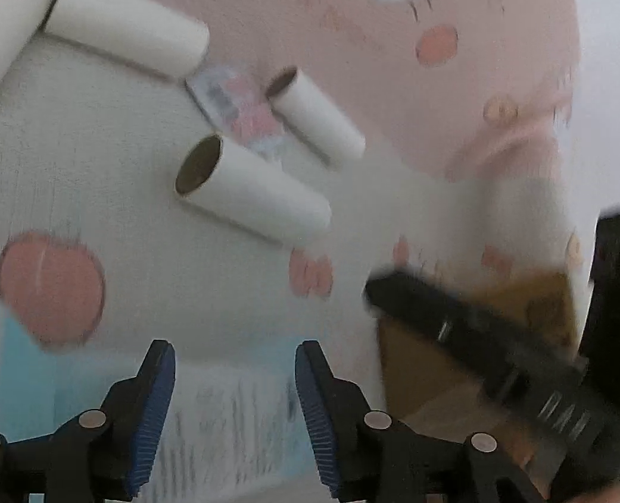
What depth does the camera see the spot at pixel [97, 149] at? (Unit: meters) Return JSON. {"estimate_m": 0.159}
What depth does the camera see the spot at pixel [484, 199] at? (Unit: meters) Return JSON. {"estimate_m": 0.542}
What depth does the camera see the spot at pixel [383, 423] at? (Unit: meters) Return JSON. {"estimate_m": 0.079}
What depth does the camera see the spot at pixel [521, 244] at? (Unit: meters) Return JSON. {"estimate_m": 0.500}
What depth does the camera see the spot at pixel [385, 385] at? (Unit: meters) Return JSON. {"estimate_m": 0.326}
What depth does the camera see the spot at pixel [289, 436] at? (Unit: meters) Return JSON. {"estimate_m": 0.167}
